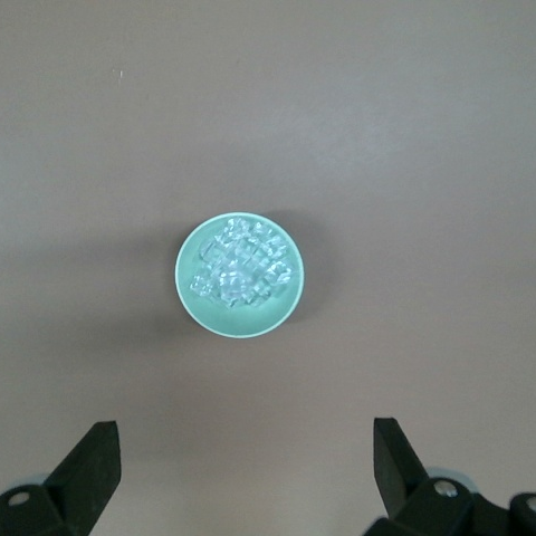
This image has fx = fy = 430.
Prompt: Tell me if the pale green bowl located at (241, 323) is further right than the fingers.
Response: No.

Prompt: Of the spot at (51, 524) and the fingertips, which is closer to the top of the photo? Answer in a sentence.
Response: The fingertips are closer to the top edge than the spot at (51, 524).

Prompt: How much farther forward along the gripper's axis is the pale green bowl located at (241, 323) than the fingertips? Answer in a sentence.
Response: Looking down the gripper's axis, the fingertips are behind the pale green bowl located at (241, 323) by 0.315 metres.

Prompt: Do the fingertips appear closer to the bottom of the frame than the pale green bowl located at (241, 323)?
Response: Yes.

